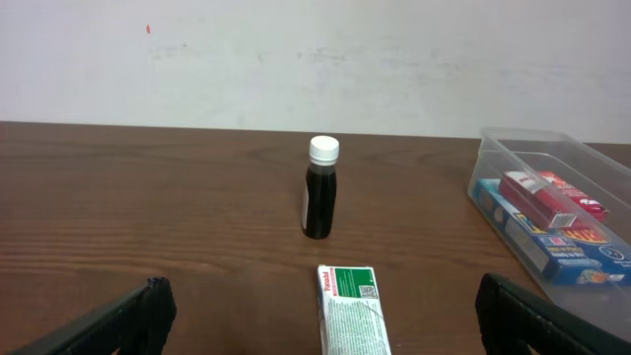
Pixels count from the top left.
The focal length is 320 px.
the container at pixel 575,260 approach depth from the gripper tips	0.174 m
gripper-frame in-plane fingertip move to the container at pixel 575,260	Right: 0.253 m, down: 0.138 m
